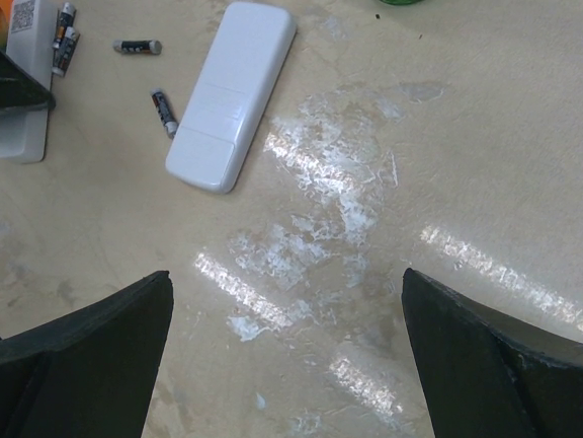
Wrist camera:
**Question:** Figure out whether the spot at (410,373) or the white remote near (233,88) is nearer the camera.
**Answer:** The spot at (410,373).

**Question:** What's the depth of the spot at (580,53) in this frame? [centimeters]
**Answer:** 22.4 centimeters.

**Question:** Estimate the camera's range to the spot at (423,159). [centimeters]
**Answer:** 24.2 centimeters.

